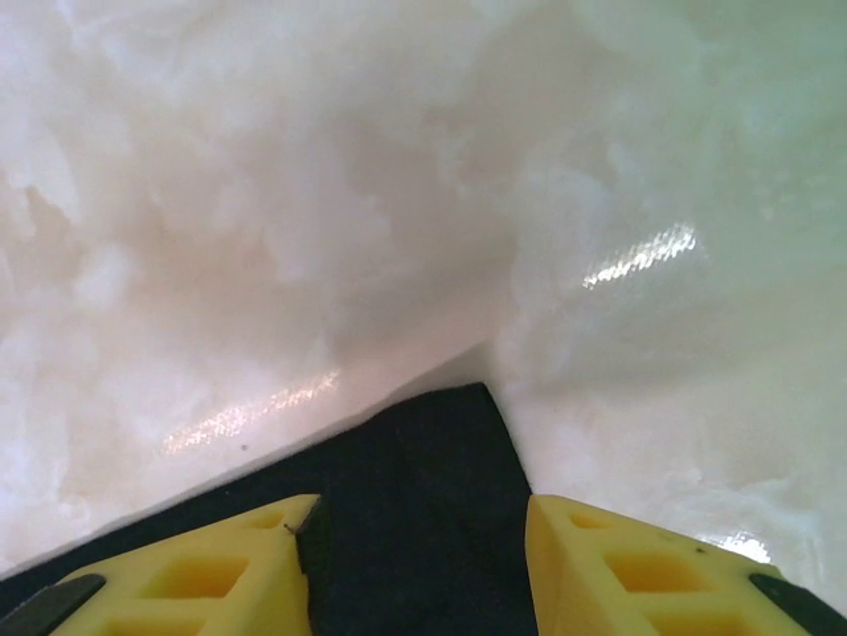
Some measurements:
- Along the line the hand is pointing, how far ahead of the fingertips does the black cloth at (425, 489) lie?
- 0.023 m
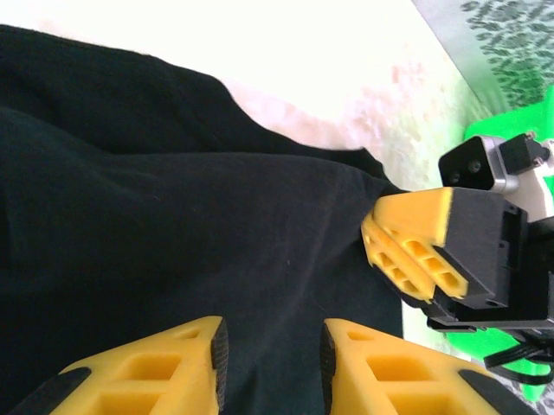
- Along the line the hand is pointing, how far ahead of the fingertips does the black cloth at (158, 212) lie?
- 0.052 m
